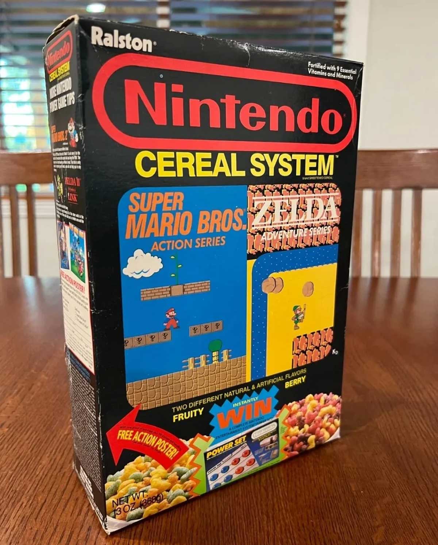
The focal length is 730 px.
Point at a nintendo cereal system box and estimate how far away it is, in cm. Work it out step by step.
Location: (196, 256)
Edges: (196, 497), (200, 39)
Apparent span = √((200 − 196)² + (497 − 39)²) = 458 px
Real span ≈ 28.5 cm
Distance from the camera = focal length × real span ÷ apparent span = 730 × 28.5 ÷ 458 = 45.4 cm
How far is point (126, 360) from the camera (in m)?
0.437
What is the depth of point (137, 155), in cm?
41.4
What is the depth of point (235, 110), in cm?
44.6
